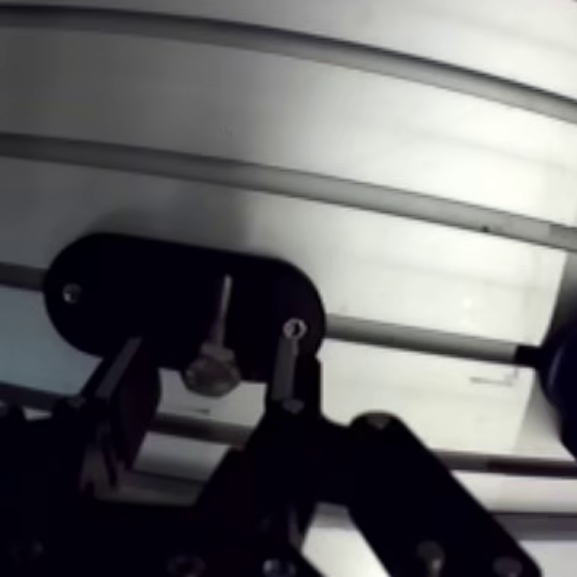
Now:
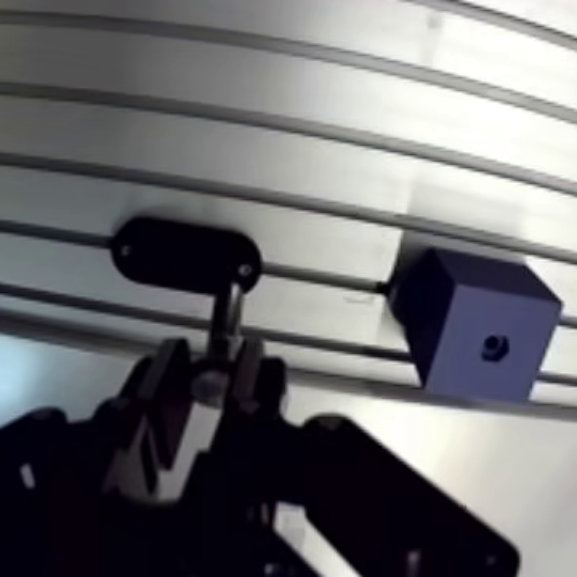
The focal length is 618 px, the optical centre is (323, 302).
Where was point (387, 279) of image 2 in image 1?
[540, 341]
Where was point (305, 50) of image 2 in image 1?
out of view
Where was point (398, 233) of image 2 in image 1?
[559, 258]
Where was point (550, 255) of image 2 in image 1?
out of view
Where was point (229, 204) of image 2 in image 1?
[264, 206]
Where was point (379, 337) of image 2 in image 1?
[520, 441]
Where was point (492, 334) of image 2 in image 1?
out of view
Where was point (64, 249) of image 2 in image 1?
out of view
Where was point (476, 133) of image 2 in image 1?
out of view
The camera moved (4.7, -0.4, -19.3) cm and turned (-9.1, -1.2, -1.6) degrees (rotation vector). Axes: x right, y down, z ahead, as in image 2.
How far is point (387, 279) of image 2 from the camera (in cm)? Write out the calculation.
In image 1: (540, 341)
Lens distortion: too large to triangulate
Depth ≈ 42.8 cm
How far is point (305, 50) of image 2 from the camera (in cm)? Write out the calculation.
In image 1: out of view, so can't triangulate
Depth ≈ 36.9 cm
